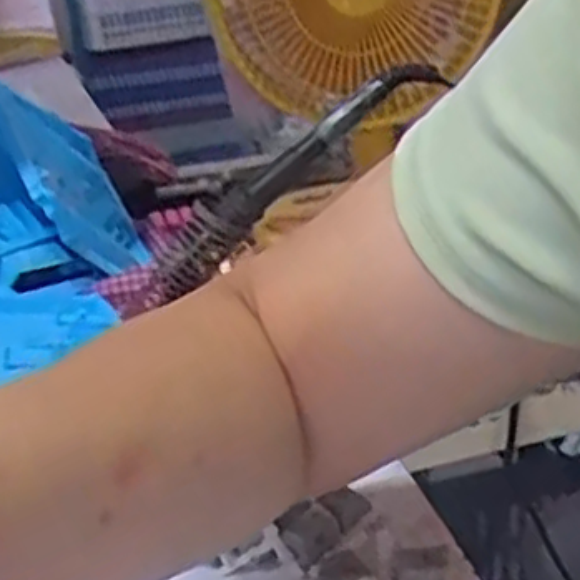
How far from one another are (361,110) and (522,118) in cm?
26.3

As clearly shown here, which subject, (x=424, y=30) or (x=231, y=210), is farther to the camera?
(x=424, y=30)

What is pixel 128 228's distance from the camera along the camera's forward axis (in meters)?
0.800

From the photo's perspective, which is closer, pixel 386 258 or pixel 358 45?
pixel 386 258

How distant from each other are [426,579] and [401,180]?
0.195 meters

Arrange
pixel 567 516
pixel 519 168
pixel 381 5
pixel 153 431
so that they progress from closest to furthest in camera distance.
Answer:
pixel 153 431
pixel 519 168
pixel 381 5
pixel 567 516

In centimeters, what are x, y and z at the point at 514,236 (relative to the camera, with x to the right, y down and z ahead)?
(6.9, -1.6, 30.2)

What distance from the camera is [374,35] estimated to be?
29.19 inches

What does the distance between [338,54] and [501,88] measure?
44.4cm

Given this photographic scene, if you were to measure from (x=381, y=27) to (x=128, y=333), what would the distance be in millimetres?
462

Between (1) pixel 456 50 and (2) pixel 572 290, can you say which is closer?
(2) pixel 572 290

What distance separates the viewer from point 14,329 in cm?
64.7

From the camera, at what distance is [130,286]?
0.730m

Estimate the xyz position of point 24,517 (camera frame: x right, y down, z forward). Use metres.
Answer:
(-0.058, 0.050, 0.216)

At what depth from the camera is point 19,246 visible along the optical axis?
71.2 centimetres

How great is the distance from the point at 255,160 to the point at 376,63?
0.370 m

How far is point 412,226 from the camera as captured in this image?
319 mm

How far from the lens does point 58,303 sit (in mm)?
700

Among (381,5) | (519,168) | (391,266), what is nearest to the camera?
(519,168)

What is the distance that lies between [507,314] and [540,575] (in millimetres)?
568

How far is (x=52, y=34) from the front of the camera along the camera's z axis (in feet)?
7.338

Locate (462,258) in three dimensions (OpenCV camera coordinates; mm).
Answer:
(54, -10, 310)

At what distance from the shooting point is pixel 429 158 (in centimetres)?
32.0
